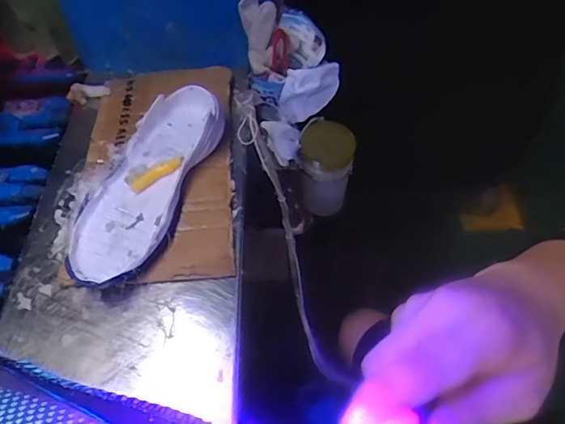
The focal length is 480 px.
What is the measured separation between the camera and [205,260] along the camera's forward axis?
0.49 metres

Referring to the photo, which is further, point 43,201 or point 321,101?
point 321,101

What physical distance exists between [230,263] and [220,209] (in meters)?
0.07

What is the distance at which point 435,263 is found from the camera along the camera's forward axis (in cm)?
161.5

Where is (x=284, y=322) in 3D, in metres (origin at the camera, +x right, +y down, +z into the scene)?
(0.005, 0.265, 1.143)

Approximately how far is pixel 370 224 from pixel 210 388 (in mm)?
1267

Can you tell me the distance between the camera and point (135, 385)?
42.3cm

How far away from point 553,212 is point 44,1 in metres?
1.41

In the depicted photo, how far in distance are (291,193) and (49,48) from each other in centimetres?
42.4

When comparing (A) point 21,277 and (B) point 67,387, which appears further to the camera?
(A) point 21,277

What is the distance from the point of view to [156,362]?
0.44 meters

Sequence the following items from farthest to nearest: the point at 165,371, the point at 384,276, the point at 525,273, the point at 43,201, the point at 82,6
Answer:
the point at 384,276 > the point at 82,6 > the point at 43,201 > the point at 165,371 > the point at 525,273

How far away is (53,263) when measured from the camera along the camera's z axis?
0.51 m

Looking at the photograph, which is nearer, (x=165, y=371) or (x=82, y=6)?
(x=165, y=371)

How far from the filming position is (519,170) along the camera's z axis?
4.331ft

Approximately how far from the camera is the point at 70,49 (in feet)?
2.31

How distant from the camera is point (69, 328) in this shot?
459mm

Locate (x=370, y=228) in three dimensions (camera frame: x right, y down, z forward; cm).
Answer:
(30.1, 5.7, 163.2)

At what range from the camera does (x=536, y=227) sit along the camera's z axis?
1.46 m

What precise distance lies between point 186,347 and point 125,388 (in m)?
0.06

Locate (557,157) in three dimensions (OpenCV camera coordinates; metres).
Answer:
(0.730, -0.145, 1.264)

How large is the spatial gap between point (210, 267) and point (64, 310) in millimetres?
148

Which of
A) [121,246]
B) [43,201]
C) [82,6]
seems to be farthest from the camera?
[82,6]
